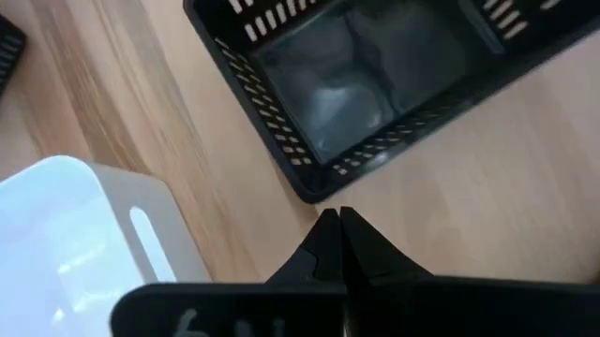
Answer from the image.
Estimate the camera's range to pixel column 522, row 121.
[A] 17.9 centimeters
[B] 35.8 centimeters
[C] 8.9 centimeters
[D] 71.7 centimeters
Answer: A
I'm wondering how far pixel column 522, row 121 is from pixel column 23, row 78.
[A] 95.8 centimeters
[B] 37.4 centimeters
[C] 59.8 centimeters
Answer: B
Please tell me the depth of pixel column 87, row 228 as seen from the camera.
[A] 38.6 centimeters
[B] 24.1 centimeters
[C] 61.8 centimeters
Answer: B
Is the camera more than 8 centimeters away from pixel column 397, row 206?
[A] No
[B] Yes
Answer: B
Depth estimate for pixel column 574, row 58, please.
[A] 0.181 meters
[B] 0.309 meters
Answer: A
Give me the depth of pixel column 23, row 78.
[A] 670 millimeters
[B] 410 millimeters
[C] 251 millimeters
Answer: C
